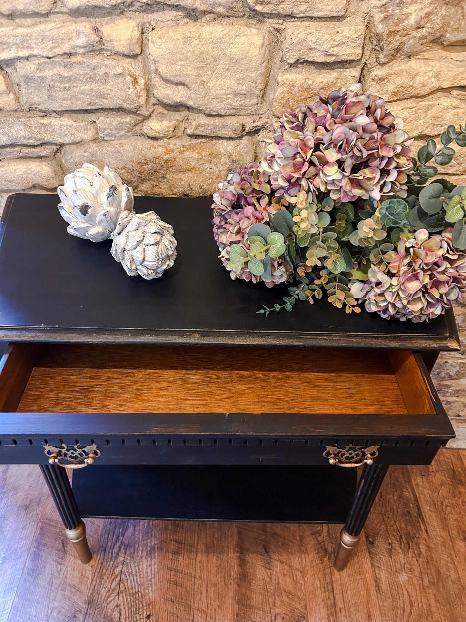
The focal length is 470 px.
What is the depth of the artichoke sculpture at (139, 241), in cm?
93.3
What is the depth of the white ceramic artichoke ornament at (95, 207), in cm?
98.3
